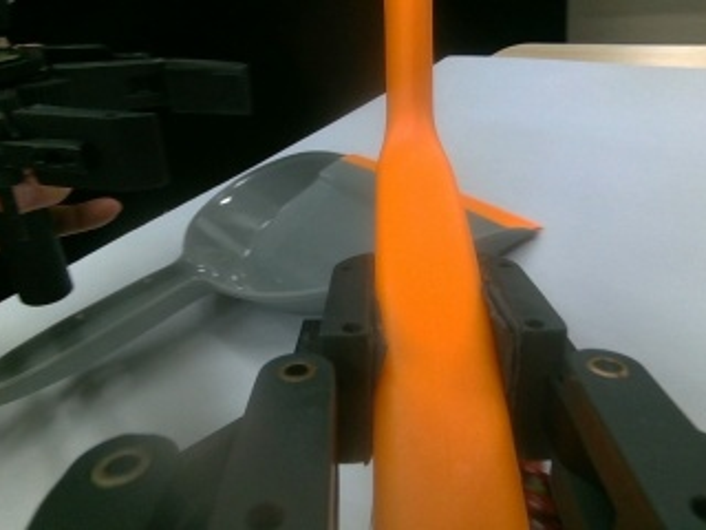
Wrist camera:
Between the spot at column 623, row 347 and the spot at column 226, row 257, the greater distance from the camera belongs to the spot at column 226, row 257.
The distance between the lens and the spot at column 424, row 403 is 7.6 cm.
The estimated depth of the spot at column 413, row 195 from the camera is 9.7 cm.
